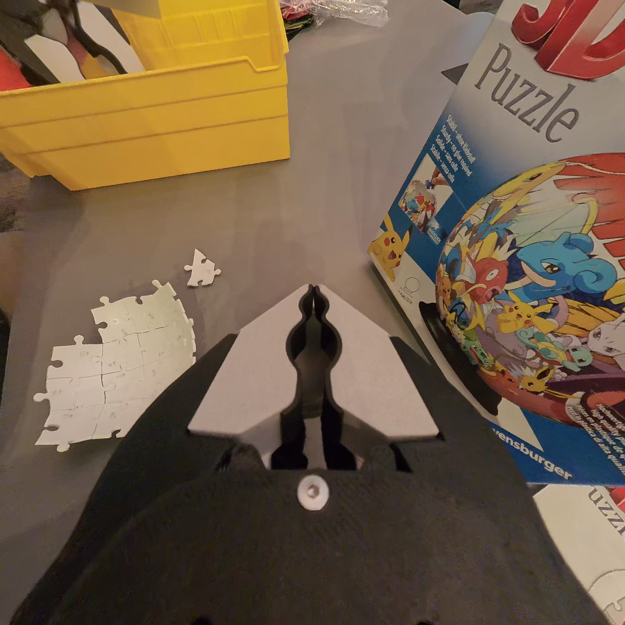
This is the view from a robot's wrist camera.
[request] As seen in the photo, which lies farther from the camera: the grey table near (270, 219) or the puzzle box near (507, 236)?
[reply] The grey table.
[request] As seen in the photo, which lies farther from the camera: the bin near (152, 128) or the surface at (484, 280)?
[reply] The bin near (152, 128).
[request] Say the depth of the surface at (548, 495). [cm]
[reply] 16.3 centimeters.
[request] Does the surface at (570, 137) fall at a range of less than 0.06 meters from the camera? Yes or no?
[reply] No.
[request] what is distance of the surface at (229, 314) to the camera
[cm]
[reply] 23.3 centimeters.
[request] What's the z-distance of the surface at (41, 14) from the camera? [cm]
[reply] 23.4 centimeters.
